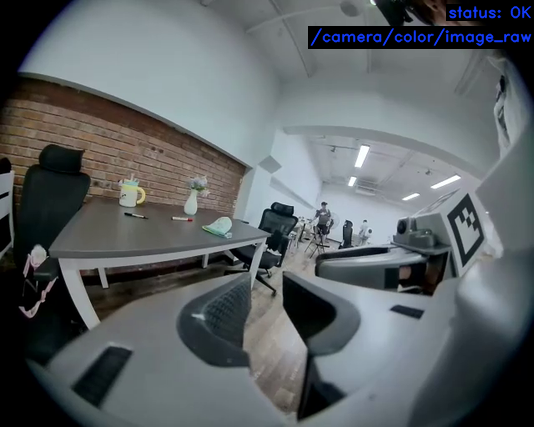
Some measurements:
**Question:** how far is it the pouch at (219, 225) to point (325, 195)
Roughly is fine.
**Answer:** 18 ft

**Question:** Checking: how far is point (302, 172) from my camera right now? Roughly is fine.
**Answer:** 11 ft

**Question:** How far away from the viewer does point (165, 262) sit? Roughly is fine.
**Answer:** 4 ft

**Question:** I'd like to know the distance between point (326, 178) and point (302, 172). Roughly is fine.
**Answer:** 8 ft

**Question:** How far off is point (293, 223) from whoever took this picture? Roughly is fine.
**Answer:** 5 ft

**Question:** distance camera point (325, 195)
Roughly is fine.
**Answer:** 17 ft

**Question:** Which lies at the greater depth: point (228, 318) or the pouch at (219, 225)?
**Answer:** the pouch at (219, 225)

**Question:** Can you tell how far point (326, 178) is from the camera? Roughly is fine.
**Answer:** 17 ft

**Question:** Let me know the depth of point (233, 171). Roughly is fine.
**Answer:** 5 ft

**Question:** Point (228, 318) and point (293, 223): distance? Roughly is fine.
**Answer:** 5 ft

